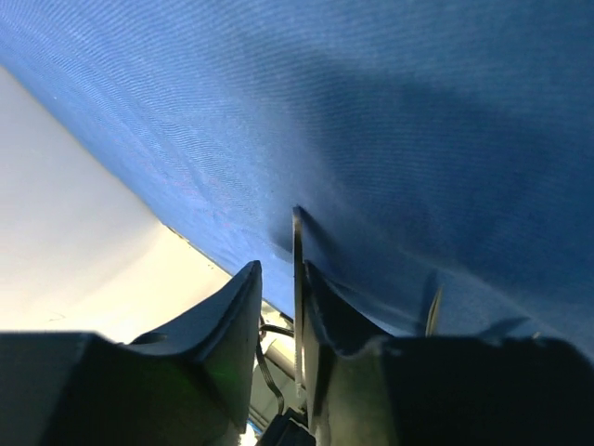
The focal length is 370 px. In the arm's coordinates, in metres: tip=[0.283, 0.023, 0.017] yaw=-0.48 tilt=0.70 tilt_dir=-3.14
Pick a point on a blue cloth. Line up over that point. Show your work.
Blue cloth: pixel (425, 125)
Going straight down, the gripper lands at: (290, 260)
Gap right in the picture ≈ 0.025 m
Gap up in the picture ≈ 0.109 m
Picture right, in the arm's axes = (cos(yaw), sin(yaw)) = (cos(-0.48), sin(-0.48)) = (0.887, -0.462)
Picture up, in the arm's axes = (-sin(yaw), cos(yaw)) = (0.462, 0.887)
Move = gap right * picture right + gap up * picture up = 0.025 * (0.887, -0.462) + 0.109 * (0.462, 0.887) = (0.073, 0.085) m
Target = tip + move = (0.283, 0.023) + (0.073, 0.085) = (0.356, 0.108) m
Length of the move = sqrt(0.073^2 + 0.085^2) = 0.112 m
Lined up before moving (within 0.02 m)? 0.112 >= 0.02, so no
